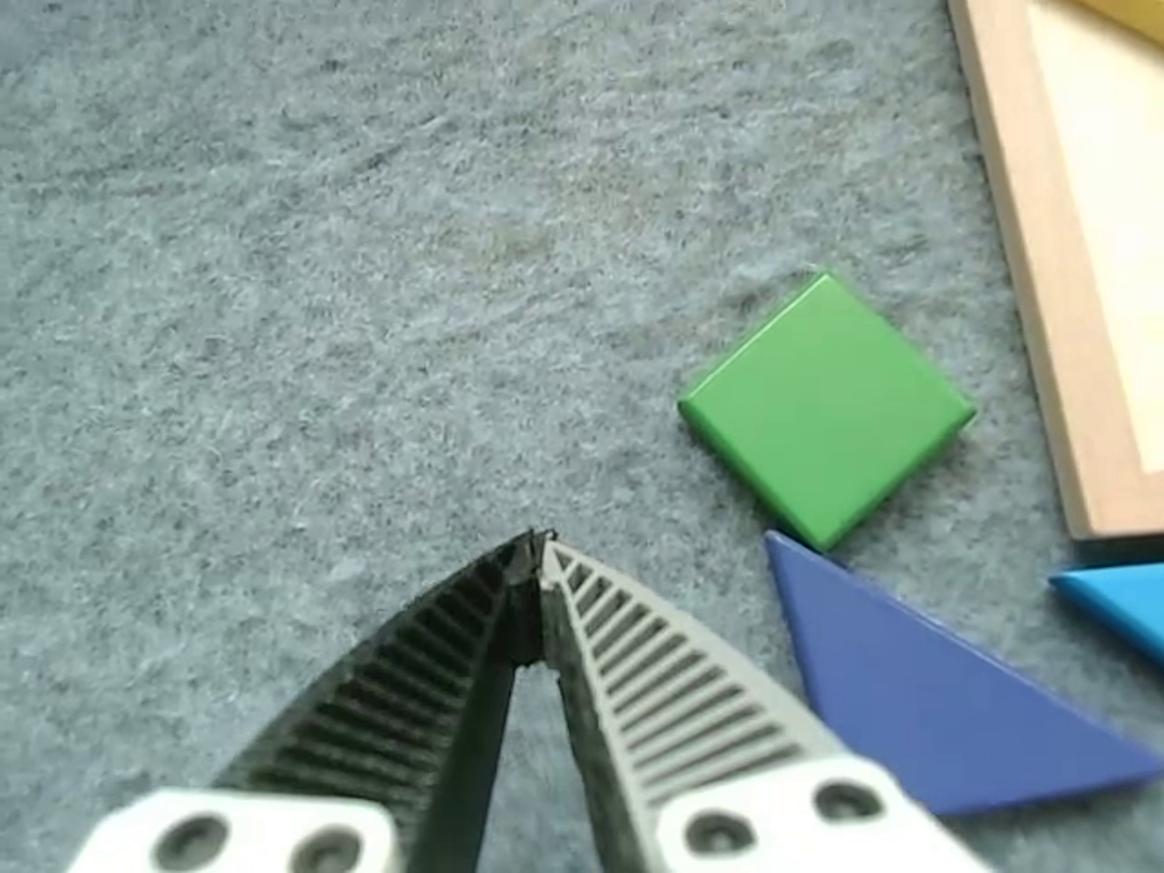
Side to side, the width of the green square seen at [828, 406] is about 3.6cm.
